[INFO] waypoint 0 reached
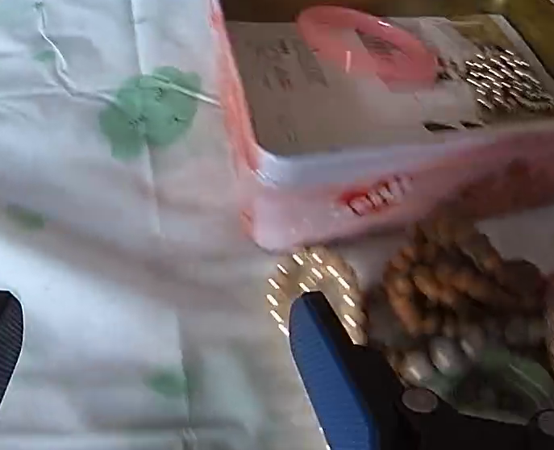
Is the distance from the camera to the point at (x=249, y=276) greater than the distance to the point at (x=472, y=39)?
No
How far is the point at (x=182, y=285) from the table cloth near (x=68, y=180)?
7.0 centimeters
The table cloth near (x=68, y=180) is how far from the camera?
19.1 centimeters
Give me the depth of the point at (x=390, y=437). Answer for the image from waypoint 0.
7.7 centimeters
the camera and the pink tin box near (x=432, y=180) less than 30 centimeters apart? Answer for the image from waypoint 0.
Yes
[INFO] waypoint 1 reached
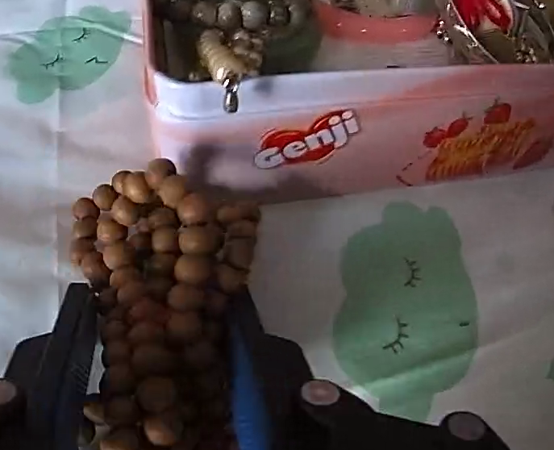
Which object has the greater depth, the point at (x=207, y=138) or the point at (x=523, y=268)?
The point at (x=523, y=268)
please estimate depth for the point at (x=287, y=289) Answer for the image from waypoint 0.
17.0 centimeters
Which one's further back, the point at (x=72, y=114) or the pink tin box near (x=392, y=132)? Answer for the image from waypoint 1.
The point at (x=72, y=114)
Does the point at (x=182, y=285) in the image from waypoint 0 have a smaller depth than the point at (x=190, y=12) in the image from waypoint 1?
No
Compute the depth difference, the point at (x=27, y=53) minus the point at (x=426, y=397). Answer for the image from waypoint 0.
15.3 centimeters
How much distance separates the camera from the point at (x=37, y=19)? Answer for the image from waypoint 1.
19.1 centimeters
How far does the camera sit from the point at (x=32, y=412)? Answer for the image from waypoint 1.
6.9 centimeters
